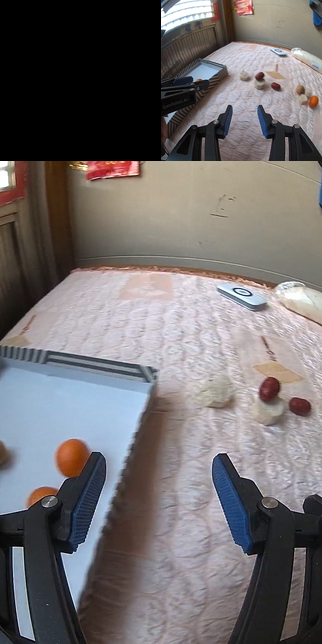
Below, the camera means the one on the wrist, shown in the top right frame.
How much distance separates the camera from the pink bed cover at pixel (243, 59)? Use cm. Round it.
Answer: 35 cm.
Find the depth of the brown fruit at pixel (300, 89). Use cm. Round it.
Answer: 17 cm.
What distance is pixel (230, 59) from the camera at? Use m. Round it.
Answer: 0.36 m.
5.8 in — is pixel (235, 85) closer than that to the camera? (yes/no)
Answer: No.
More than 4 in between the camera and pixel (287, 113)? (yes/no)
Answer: Yes.
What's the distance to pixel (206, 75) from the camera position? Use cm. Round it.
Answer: 28 cm.
